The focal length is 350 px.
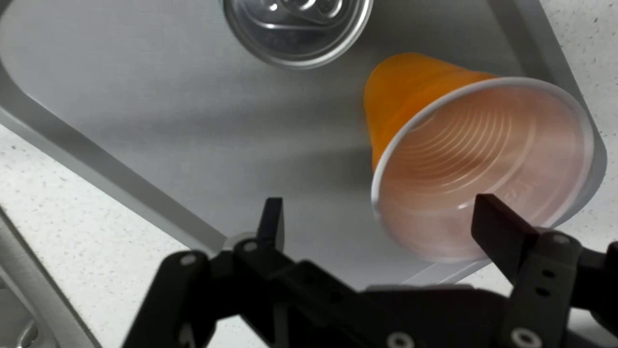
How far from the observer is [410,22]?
22.5 cm

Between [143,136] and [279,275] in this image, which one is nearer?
[279,275]

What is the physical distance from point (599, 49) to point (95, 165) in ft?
1.174

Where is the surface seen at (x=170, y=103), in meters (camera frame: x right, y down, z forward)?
(-0.099, -0.050, 0.247)

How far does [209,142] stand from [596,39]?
27.3 centimetres

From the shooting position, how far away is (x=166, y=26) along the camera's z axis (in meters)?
0.224

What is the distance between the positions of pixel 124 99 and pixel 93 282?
0.638 feet

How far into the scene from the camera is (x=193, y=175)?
0.274m

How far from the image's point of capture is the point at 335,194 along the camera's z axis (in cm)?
28.7

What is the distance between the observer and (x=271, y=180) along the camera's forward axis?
28.0cm

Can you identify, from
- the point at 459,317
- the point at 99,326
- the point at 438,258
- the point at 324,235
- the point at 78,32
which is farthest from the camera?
the point at 99,326

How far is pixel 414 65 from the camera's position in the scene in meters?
0.205

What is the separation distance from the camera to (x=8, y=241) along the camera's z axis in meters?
0.302

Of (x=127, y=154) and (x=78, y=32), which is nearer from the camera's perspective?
(x=78, y=32)

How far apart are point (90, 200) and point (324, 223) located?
0.637 ft

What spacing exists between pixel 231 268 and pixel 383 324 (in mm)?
57

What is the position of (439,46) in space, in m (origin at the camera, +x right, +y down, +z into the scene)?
(0.084, -0.084, 0.232)

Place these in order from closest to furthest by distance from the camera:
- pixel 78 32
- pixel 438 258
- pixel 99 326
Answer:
pixel 438 258 → pixel 78 32 → pixel 99 326

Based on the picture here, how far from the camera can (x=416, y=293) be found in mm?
96

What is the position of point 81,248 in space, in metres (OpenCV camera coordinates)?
(-0.205, 0.066, 0.316)

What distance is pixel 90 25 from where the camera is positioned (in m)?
0.222

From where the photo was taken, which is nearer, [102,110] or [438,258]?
[438,258]

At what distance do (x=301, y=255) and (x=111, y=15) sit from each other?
0.227 m
